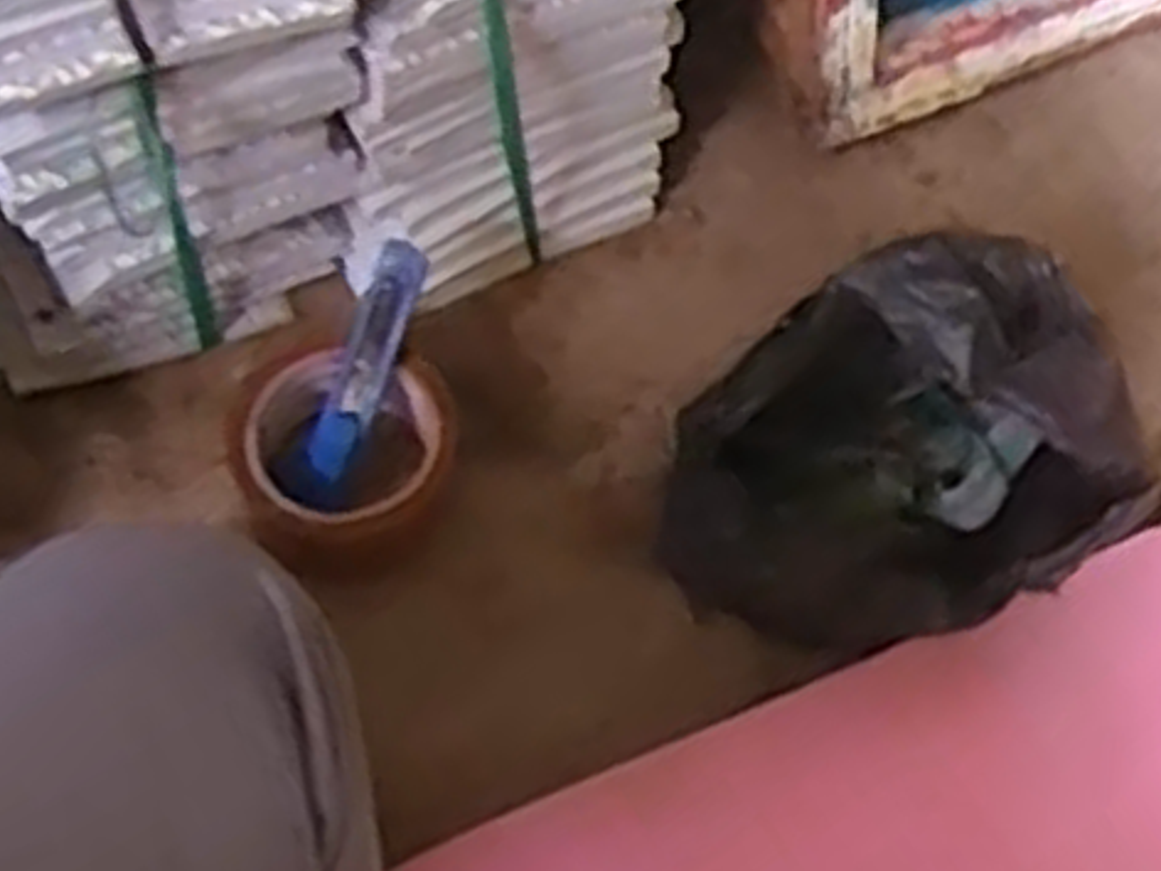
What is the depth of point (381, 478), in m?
0.75
